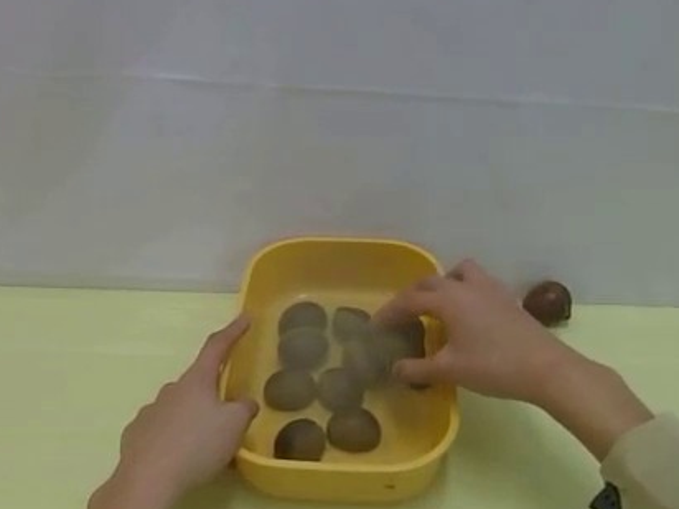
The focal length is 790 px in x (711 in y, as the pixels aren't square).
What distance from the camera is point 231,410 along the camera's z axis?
513mm

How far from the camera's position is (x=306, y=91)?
602 millimetres

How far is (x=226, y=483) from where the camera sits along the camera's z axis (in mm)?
575

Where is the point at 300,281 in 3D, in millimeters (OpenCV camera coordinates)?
(-33, 24, 670)

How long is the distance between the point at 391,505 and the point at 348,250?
22.1 centimetres

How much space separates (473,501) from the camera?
548 mm

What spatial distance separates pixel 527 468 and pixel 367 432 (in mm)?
113

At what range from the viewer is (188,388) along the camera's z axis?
0.522 meters

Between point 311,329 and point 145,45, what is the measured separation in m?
0.280

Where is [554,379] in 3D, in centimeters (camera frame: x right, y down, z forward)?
(12.4, 7.9, 47.2)

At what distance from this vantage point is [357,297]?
0.677 metres

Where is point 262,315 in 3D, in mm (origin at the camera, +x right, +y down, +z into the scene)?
(-64, 55, 659)

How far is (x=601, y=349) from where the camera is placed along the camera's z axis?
25.65 inches

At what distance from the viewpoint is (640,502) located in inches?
16.81

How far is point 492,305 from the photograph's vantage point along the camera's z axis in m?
0.503
